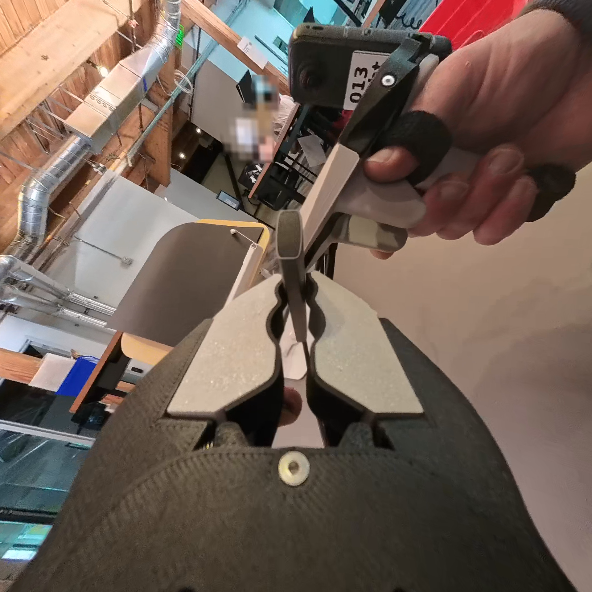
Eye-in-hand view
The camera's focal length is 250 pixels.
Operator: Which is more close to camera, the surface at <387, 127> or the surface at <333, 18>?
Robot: The surface at <387, 127>.
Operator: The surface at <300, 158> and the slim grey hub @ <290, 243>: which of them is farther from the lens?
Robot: The surface at <300, 158>.
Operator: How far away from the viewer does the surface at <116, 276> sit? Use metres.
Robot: Approx. 4.11 m.
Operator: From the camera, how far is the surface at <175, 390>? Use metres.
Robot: Approx. 0.07 m.
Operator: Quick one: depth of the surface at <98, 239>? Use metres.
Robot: Approx. 4.10 m.
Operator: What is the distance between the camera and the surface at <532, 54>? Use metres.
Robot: Approx. 0.12 m.
